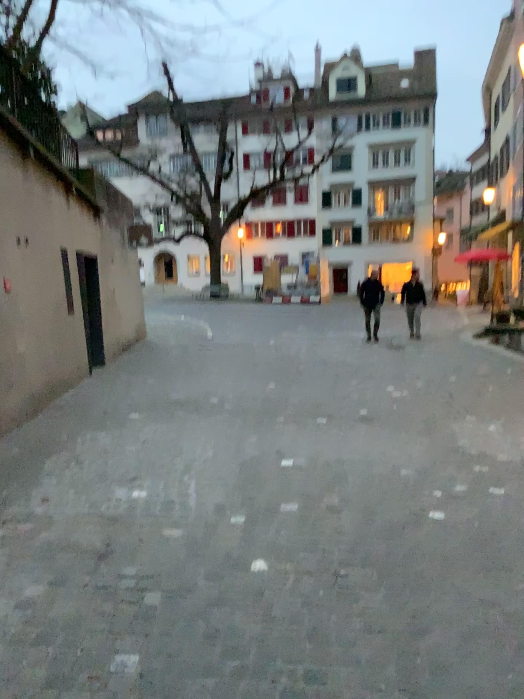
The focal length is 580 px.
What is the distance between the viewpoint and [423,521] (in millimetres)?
3244

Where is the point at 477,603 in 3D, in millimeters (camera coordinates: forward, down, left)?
(2434, 1097, -910)

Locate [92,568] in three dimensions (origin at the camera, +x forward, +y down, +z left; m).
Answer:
(2.73, 1.06, 0.79)

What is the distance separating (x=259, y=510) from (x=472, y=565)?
122cm

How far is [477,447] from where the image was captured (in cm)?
454

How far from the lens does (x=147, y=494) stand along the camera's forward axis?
12.0ft

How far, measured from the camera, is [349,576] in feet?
8.74

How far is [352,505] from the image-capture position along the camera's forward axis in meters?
3.50

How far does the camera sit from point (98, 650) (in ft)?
7.03

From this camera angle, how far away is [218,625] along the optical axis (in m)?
2.30

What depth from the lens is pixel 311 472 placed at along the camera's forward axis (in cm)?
409

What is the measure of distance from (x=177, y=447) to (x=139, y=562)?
1.89 metres

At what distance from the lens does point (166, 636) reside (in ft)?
7.30

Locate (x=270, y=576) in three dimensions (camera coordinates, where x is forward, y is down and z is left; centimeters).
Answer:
(267, 108, -4)

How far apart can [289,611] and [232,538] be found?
2.38ft

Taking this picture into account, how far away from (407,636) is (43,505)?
2.27 m
